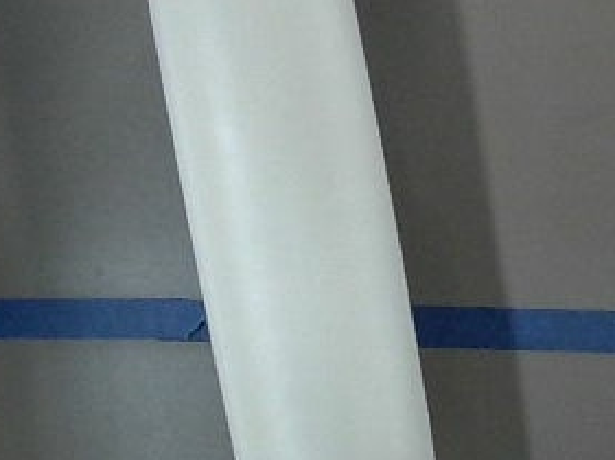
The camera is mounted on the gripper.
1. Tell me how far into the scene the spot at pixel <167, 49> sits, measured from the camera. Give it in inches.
7.7 in.
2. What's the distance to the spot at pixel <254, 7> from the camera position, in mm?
190 mm.
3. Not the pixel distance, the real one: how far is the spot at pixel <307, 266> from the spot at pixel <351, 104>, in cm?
3.1 cm.
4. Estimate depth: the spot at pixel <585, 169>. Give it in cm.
23.6 cm.
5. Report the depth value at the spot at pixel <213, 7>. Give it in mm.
191 mm.
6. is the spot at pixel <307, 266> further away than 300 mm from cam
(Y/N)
N.
